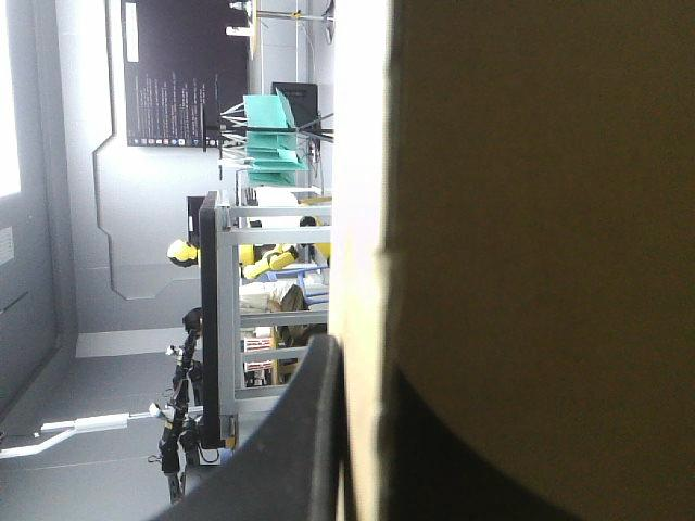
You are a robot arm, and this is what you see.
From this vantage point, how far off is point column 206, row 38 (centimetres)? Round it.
Point column 206, row 38 sits about 613 cm away.
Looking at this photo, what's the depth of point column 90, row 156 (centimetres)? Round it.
629 cm.
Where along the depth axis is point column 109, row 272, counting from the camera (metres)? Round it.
Estimated at 6.43 m.
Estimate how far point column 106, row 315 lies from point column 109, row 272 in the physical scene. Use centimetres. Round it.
Roughly 53 cm in a straight line.
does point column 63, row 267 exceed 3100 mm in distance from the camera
yes
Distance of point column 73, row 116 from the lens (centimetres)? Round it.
Estimated at 625 cm.
